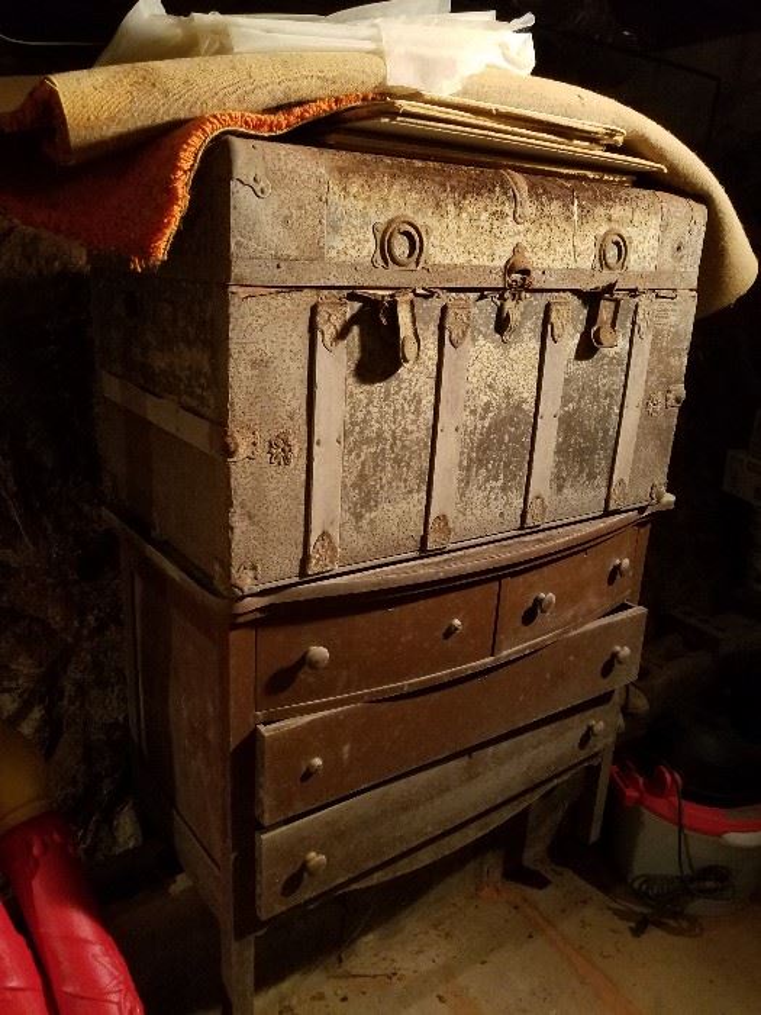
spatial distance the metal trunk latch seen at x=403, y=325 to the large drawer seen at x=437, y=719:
0.72 m
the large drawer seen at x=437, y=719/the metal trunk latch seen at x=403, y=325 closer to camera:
the metal trunk latch
